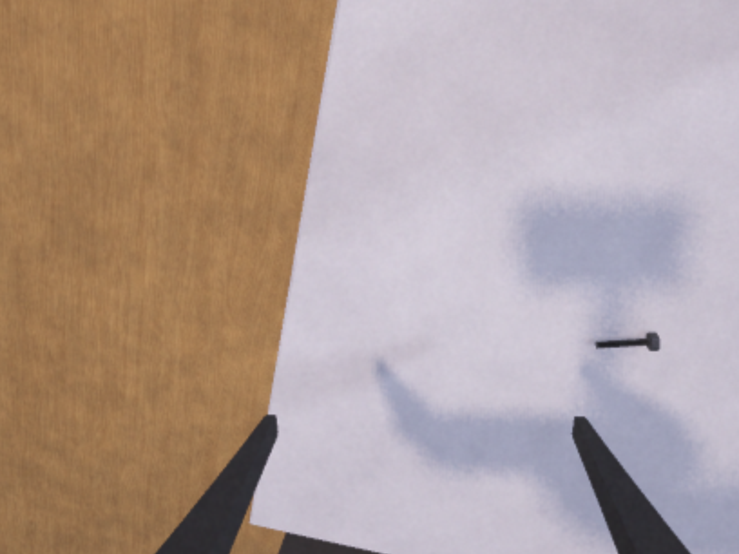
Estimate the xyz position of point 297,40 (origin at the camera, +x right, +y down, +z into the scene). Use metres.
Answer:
(-0.112, -0.398, 0.803)

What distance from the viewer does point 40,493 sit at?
1304mm

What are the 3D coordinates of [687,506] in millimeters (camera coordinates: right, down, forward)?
(195, 139, 272)

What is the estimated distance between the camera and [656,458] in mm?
263

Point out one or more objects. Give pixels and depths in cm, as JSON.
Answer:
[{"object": "bolt", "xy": [647, 341], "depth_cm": 23.1}]

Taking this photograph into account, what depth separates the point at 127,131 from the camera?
2.998ft

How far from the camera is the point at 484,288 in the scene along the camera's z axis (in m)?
0.241

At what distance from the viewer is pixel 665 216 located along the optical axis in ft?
0.694

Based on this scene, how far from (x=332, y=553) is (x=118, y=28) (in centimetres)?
89.2

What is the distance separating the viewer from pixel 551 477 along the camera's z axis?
279mm

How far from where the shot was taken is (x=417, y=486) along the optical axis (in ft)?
0.973

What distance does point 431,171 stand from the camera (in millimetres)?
223
